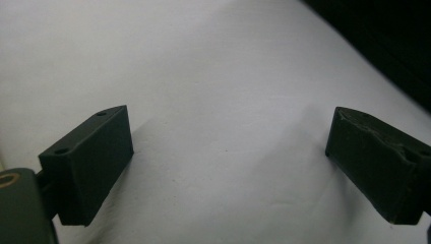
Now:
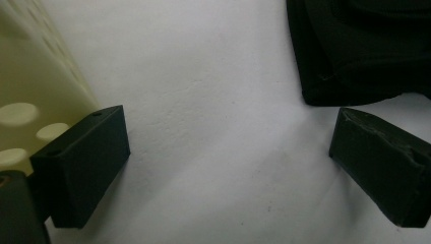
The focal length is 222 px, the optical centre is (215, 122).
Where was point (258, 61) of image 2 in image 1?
[207, 125]
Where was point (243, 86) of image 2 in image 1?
[187, 159]
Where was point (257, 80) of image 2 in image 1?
[204, 150]
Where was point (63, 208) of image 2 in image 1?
on the gripper
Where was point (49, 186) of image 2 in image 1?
on the gripper
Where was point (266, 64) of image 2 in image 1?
[216, 128]
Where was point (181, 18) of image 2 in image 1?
[124, 73]
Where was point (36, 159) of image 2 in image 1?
on the gripper
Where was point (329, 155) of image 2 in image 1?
on the gripper
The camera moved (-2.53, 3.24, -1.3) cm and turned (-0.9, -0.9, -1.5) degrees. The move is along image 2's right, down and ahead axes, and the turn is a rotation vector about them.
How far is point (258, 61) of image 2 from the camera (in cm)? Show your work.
Same point in image 1: (207, 125)
Lens distortion: small
Without the rotation = (207, 125) rotated by (0.9, 0.9, 1.5) degrees = (210, 121)
Disparity in y = 121 - 61 = 60 px
Pixels from centre = 121 - 122 = -1 px
Depth = (focal length · move down - pixels from centre · move ahead) / disparity = (222 · 3.24 - (-1) · (-1.3)) / 60 = (719.28 - 1.3) / 60 = 717.98 / 60 = 12.0 cm
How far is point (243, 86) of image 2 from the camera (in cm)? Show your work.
Same point in image 1: (187, 159)
Lens distortion: small
Without the rotation = (187, 159) rotated by (0.9, 0.9, 1.5) degrees = (190, 155)
Disparity in y = 155 - 86 = 69 px
Pixels from centre = 155 - 122 = 33 px
Depth = (focal length · move down - pixels from centre · move ahead) / disparity = (222 · 3.24 - 33 · (-1.3)) / 69 = (719.28 - (-42.9)) / 69 = 762.18 / 69 = 11.0 cm
